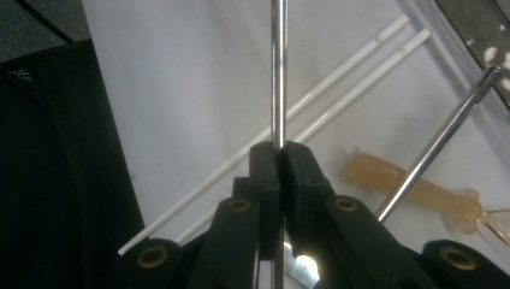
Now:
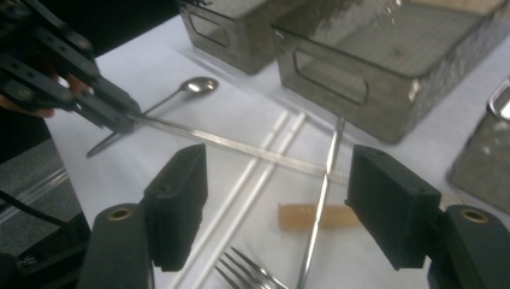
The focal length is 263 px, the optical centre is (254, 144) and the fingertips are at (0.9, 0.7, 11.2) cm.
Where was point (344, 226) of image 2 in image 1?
[424, 207]
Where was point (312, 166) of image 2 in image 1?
[408, 111]
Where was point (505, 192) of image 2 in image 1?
out of view
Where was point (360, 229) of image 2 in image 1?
[433, 214]
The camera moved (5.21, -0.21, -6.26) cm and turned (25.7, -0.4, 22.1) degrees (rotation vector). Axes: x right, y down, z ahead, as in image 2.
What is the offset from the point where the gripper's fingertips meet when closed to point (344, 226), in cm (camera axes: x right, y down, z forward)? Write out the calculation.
Match in image 1: (424, 207)
Lens distortion: small
With the camera's turn undone = (424, 207) rotated by (-25.7, 0.4, -22.1) degrees = (494, 263)
Parallax in x = 494 − 344 = 150 px
Pixels from centre = 494 − 254 = 240 px
Depth = (focal length × move right − pixels from centre × move ahead) / parallax = (263 × 5.21 − 240 × (-6.26)) / 150 = (1370.23 − (-1502.4)) / 150 = 2872.63 / 150 = 19.2 cm
Right of the camera = (x − centre x) × depth / focal length = (344 − 254) × 19.2 / 263 = 6.6 cm
Down from the camera = (y − centre y) × depth / focal length = (226 − 144) × 19.2 / 263 = 6.0 cm
Offset = (right, down, depth) − fingertips = (6.6, 6.0, 19.2) − (0.9, 0.7, 11.2) = (5.7, 5.3, 8.0) cm
Between the fingers? no
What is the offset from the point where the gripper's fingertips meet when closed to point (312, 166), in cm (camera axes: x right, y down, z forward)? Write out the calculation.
Match in image 1: (408, 111)
Lens distortion: small
With the camera's turn undone = (408, 111) rotated by (-25.7, 0.4, -22.1) degrees = (409, 171)
Parallax in x = 409 − 312 = 97 px
Pixels from centre = 409 − 254 = 155 px
Depth = (focal length × move right − pixels from centre × move ahead) / parallax = (263 × 5.21 − 155 × (-6.26)) / 97 = (1370.23 − (-970.3)) / 97 = 2340.53 / 97 = 24.1 cm
Right of the camera = (x − centre x) × depth / focal length = (312 − 254) × 24.1 / 263 = 5.3 cm
Down from the camera = (y − centre y) × depth / focal length = (166 − 144) × 24.1 / 263 = 2.0 cm
Offset = (right, down, depth) − fingertips = (5.3, 2.0, 24.1) − (0.9, 0.7, 11.2) = (4.4, 1.3, 12.9) cm
Between the fingers? no
